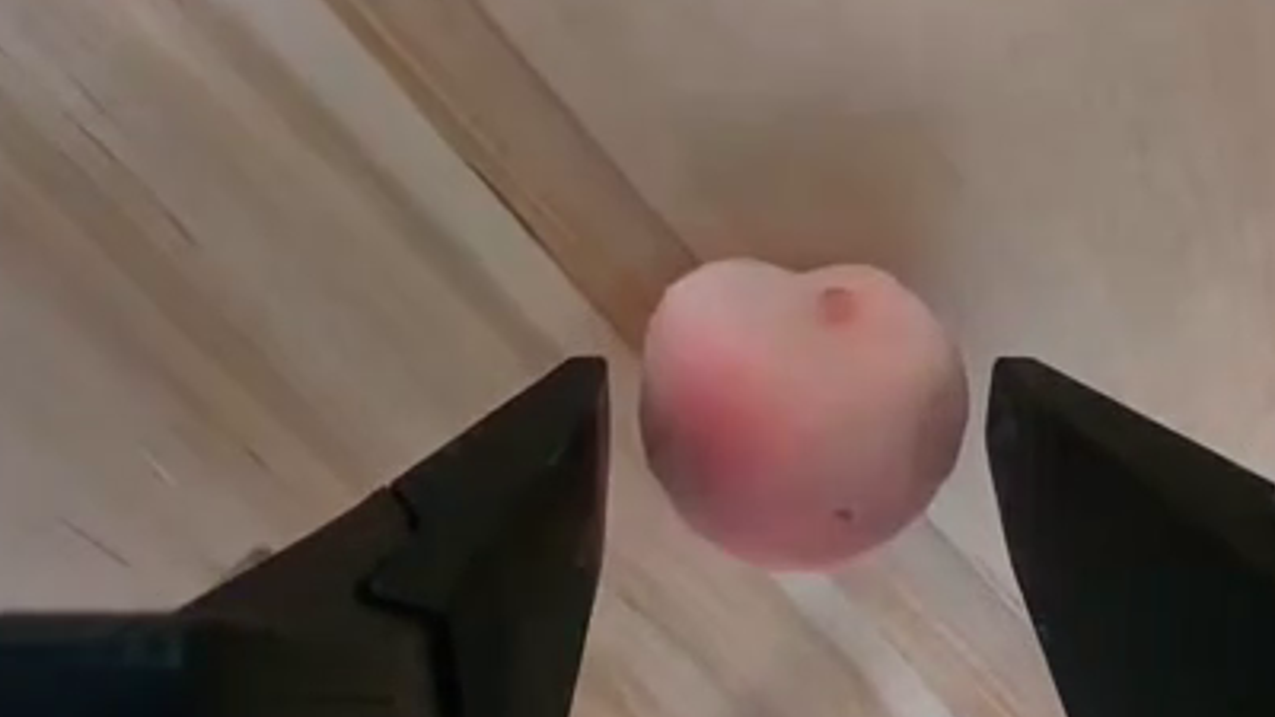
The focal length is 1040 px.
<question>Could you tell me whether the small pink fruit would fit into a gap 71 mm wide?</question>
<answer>Yes.</answer>
